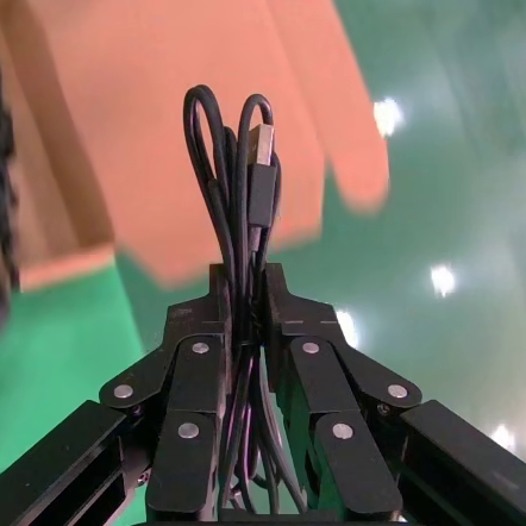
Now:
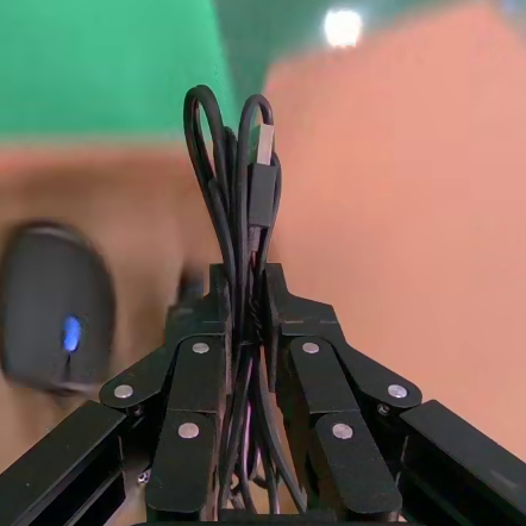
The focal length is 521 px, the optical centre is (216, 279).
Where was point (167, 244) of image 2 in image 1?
out of view
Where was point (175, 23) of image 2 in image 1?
out of view
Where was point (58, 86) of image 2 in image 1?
out of view
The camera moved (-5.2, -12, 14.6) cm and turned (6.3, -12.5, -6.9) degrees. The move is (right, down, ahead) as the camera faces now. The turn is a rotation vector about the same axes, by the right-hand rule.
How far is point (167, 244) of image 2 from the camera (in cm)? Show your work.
In image 1: out of view, so can't triangulate
Depth by eye ≈ 33.4 cm
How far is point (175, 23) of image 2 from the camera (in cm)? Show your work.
In image 1: out of view, so can't triangulate
Depth by eye ≈ 40.2 cm
